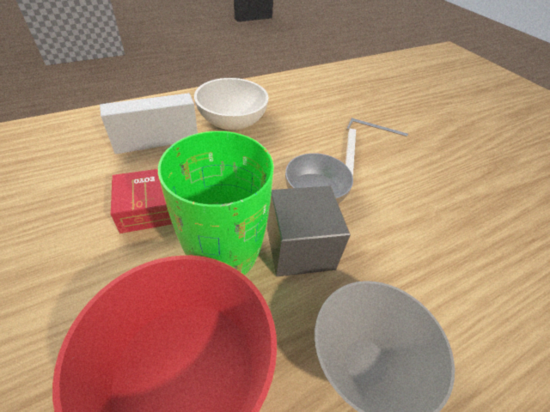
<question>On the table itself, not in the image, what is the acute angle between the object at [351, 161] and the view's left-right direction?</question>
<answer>Roughly 78 degrees.</answer>
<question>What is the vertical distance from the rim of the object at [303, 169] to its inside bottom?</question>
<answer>Roughly 2.5 centimeters.</answer>
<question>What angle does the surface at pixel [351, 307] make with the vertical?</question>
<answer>Roughly 35 degrees.</answer>
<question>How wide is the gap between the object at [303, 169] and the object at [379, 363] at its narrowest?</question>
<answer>Roughly 10.0 centimeters.</answer>
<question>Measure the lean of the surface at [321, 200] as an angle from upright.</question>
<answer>Roughly 90 degrees.</answer>
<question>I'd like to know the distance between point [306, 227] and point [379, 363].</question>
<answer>Roughly 11.9 centimeters.</answer>
